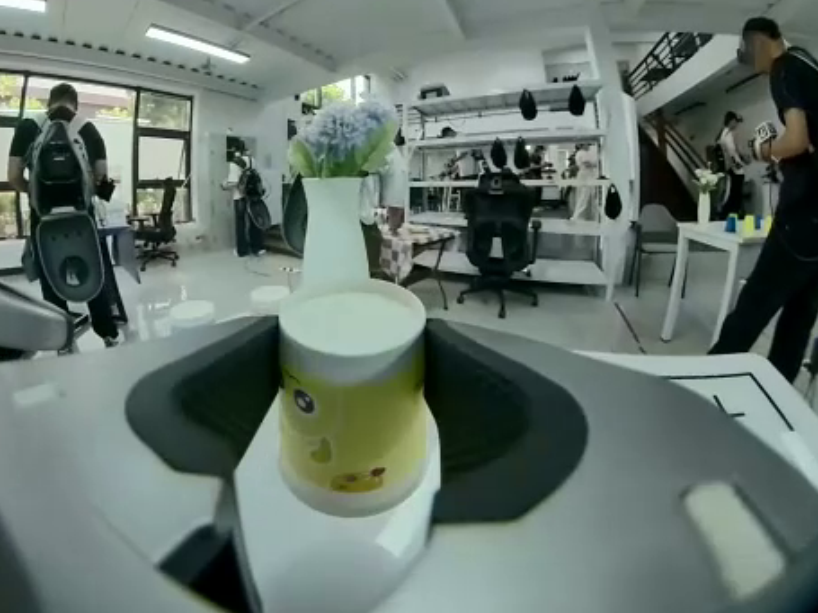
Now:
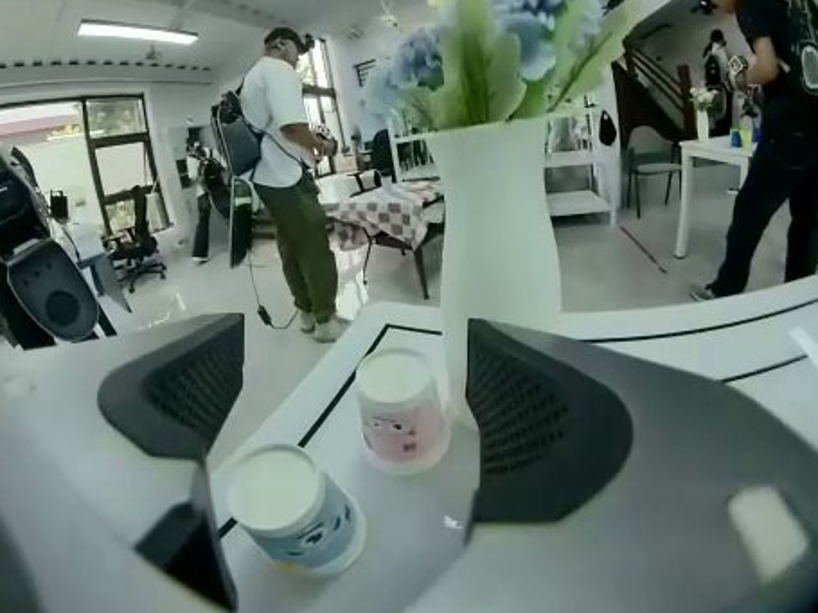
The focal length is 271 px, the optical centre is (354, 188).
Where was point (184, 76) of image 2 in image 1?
[232, 88]
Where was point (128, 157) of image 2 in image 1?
[167, 150]
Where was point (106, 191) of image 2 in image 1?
[141, 176]
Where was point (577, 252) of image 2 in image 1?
[567, 321]
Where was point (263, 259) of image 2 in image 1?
[268, 269]
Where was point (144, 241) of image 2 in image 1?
[165, 229]
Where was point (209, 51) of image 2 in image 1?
[259, 71]
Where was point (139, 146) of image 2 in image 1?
[179, 142]
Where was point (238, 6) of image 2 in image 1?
[289, 37]
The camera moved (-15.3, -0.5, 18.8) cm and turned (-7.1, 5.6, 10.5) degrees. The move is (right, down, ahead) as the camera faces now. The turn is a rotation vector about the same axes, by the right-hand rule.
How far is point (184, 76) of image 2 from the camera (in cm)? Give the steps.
Same point in image 1: (232, 88)
Lens distortion: too large to triangulate
Depth ≈ 393.0 cm
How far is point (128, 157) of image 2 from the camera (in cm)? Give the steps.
Same point in image 1: (167, 150)
Lens distortion: too large to triangulate
Depth ≈ 343.8 cm
